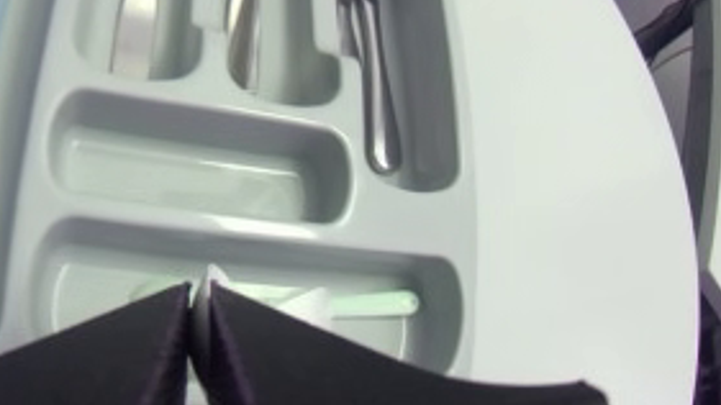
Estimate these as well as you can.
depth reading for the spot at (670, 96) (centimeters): 118.8
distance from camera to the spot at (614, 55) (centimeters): 48.1
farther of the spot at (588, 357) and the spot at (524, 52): spot at (524, 52)
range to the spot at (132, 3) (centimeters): 26.7
